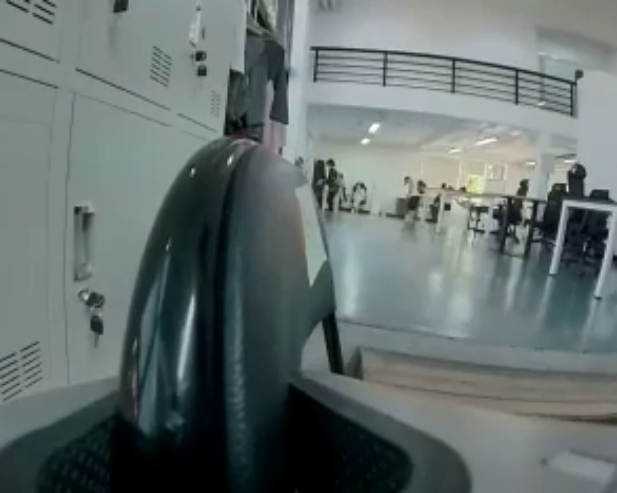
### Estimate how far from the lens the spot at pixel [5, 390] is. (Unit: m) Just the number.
0.24

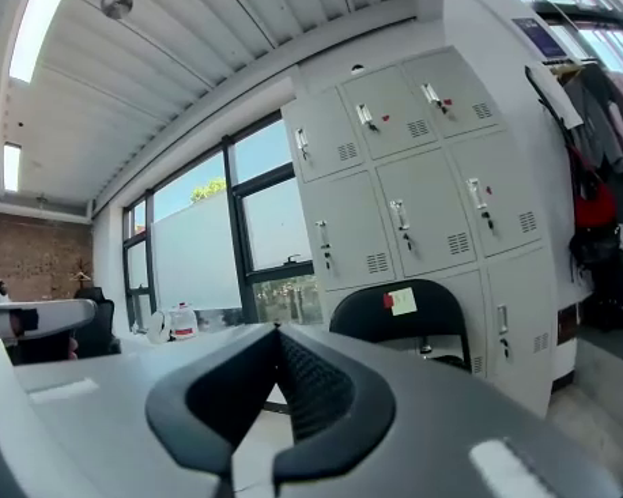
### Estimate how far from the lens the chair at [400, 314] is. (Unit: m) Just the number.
0.65

